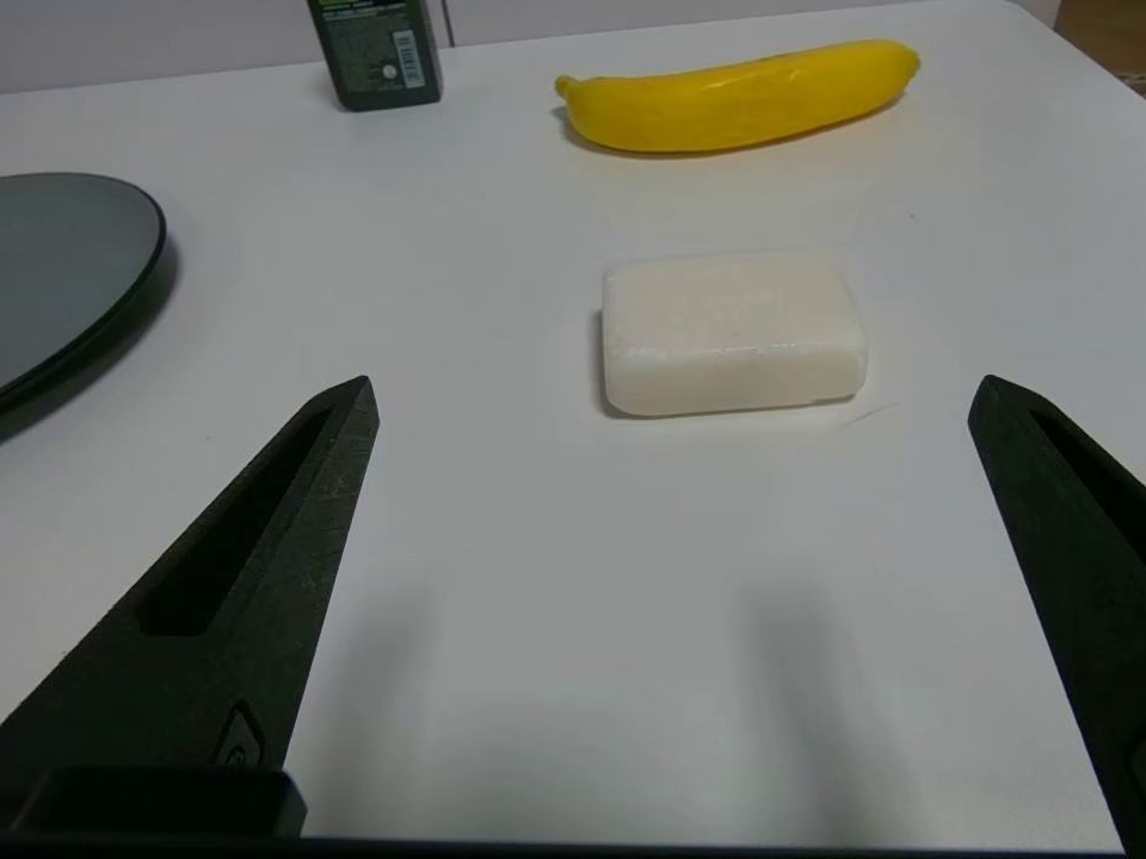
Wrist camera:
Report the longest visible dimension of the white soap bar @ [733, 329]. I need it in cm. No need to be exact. around 9 cm
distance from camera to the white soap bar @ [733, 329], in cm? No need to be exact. About 27 cm from the camera.
